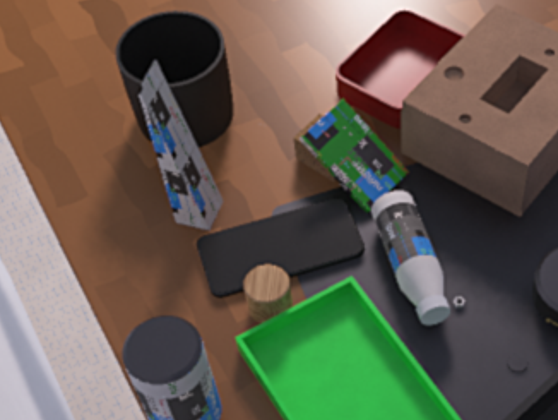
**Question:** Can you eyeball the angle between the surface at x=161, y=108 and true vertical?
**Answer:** around 11 degrees

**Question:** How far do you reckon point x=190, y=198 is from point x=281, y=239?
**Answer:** around 3.9 in

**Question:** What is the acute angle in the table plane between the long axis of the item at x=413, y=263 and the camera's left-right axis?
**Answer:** around 76 degrees

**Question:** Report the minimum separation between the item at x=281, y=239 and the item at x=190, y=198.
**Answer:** around 0.4 in

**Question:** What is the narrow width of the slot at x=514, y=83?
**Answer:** around 1.4 in

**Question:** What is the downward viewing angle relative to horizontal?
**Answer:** around 51 degrees

